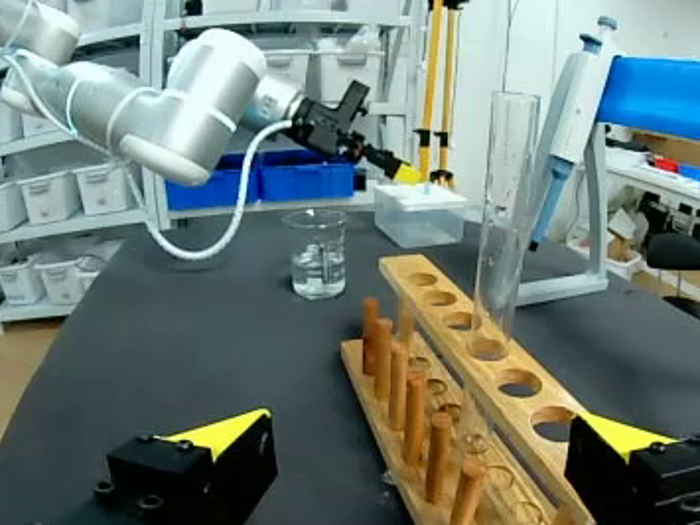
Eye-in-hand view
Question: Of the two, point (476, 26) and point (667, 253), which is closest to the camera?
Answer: Point (667, 253).

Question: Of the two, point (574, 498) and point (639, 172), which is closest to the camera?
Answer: Point (574, 498).

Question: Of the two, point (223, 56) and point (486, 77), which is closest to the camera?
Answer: Point (223, 56).

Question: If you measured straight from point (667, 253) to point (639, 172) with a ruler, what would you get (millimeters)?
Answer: ~656 mm.

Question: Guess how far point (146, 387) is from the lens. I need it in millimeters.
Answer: ~304 mm.

